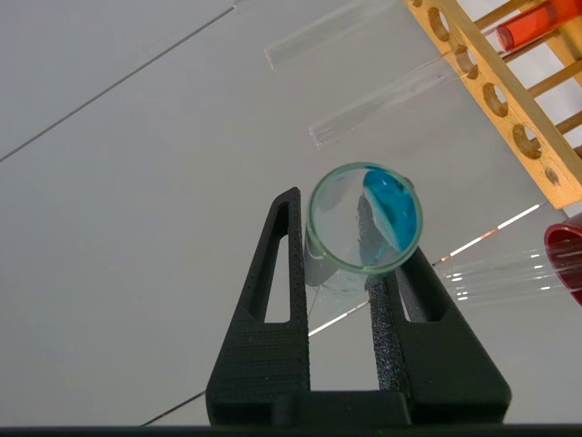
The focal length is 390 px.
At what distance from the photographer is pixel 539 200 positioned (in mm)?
404

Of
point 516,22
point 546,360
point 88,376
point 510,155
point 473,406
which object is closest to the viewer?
point 473,406

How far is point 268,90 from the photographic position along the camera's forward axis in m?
0.47

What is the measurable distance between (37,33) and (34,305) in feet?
1.22

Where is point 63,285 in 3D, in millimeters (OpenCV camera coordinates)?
(-283, 83, 490)

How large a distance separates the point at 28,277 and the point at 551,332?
607 mm

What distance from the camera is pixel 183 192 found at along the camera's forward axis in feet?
1.57

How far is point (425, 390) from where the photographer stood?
67 mm

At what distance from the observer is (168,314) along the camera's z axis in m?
0.46

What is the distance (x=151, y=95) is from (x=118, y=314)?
27.6 cm

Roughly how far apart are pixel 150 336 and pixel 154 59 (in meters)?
0.35

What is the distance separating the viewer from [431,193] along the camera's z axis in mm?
424

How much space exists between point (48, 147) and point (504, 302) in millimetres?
582

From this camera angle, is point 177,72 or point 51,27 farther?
point 51,27

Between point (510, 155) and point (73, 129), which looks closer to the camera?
point (510, 155)

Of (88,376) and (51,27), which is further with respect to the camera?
(51,27)

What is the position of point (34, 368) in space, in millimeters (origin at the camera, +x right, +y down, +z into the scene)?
(-314, 183, 482)

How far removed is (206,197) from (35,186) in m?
0.24

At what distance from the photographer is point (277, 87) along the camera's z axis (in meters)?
0.47

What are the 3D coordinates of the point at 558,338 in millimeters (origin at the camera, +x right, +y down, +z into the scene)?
(268, 121, 384)

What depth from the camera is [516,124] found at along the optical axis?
8.65 inches

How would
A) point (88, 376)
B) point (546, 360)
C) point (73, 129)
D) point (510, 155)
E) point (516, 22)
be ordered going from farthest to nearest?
point (73, 129)
point (88, 376)
point (510, 155)
point (546, 360)
point (516, 22)

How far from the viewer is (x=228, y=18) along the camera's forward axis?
498 millimetres
